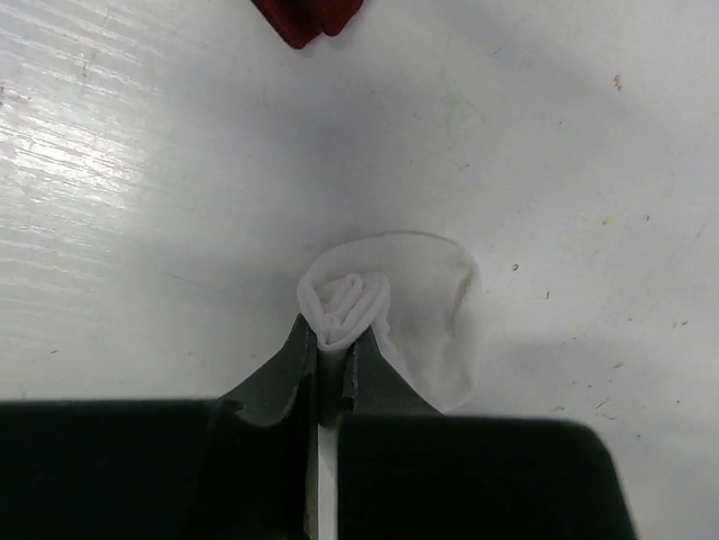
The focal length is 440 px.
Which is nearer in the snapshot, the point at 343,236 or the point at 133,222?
the point at 133,222

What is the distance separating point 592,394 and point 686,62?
0.540 ft

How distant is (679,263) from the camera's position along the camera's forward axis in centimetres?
20.8

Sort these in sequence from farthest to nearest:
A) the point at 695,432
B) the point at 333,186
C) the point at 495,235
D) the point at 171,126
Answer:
the point at 695,432 > the point at 495,235 > the point at 333,186 > the point at 171,126

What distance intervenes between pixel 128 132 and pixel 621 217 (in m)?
0.19

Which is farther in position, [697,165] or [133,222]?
[697,165]

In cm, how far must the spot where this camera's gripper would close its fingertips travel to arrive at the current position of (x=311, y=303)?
1.4

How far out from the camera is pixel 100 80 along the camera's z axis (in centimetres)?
11.4

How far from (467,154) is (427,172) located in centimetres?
1.6

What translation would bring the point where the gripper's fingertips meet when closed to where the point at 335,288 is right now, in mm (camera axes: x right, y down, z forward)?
(-2, -12, 3)

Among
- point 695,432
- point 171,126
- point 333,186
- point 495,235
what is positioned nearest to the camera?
point 171,126

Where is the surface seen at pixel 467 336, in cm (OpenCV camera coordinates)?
(4.8, 2.8, 19.3)

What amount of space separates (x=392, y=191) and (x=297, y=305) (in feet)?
0.18

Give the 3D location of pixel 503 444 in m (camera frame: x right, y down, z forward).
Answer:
(0.011, 0.013, 0.032)

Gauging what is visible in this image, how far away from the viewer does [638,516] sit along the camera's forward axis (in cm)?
33.1

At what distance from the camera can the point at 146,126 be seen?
12.2 centimetres

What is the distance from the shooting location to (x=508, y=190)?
0.536 ft

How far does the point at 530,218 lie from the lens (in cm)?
17.2

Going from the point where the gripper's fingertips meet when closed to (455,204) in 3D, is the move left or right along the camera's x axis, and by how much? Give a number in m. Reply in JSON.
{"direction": "right", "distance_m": 0.041}

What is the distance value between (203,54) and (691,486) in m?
0.42

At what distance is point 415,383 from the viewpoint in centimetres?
19.6

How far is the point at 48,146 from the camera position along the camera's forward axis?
0.387 feet

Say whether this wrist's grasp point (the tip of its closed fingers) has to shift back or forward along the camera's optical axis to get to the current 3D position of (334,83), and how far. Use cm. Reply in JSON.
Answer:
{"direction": "back", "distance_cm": 1.9}

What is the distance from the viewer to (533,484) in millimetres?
30

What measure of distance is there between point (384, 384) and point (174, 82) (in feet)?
0.32

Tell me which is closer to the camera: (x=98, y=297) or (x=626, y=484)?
(x=98, y=297)

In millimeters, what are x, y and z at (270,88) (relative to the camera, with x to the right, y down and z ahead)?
(-25, -53, 126)
